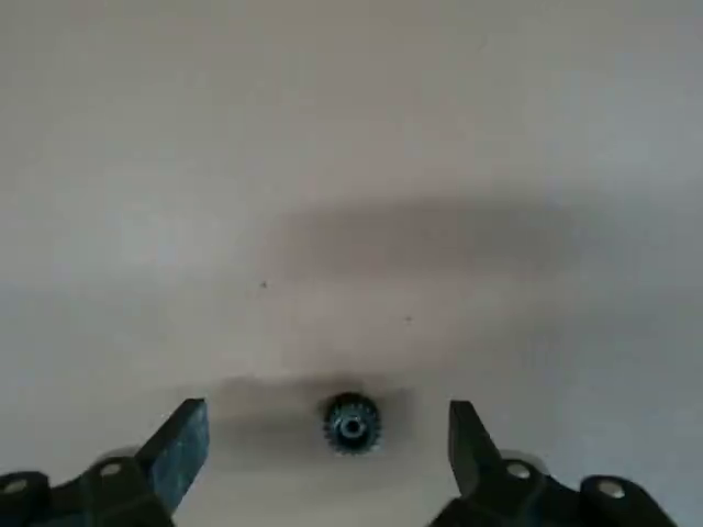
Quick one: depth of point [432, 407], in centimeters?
~17.0 cm.
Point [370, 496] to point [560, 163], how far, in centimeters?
~15.2 cm.
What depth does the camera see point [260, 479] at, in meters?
~0.172 m.
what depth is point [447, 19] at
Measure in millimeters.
~157 mm.
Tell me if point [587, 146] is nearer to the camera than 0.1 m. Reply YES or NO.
NO.
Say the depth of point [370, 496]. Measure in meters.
~0.173 m.
